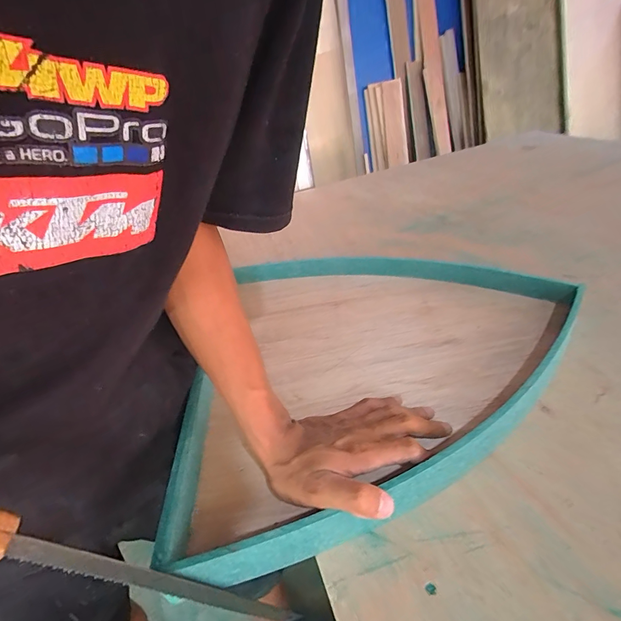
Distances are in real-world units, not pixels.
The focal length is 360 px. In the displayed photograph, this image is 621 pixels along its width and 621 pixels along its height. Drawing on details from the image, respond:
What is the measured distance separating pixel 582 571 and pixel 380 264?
43.8 cm

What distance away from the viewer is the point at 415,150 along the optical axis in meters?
2.033

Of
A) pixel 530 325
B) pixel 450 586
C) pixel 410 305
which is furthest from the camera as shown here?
pixel 410 305

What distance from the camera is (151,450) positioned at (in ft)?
1.239

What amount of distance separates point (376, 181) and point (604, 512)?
1.028m

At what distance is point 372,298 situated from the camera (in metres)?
0.570

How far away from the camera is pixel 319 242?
33.20 inches

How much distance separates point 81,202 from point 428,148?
2.197 meters

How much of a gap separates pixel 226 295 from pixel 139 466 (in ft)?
0.659

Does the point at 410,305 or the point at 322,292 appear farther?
the point at 322,292

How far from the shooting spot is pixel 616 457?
32.2 cm

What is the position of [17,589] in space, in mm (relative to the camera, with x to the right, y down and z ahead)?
(-294, 280, 364)

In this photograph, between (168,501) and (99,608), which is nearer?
(168,501)

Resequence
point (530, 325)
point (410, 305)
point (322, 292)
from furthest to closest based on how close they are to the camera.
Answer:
point (322, 292), point (410, 305), point (530, 325)

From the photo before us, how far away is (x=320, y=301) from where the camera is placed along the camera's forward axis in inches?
23.69

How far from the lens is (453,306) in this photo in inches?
20.33

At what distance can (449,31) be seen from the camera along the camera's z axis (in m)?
1.918

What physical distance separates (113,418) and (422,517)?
0.951ft

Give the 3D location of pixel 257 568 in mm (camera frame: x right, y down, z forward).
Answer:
(-43, 207, 292)

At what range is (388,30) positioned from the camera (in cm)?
183.1

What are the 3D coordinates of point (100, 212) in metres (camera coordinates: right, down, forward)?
(-0.108, -0.050, 0.186)

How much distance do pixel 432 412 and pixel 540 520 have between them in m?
0.117

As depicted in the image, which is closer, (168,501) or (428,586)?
(428,586)
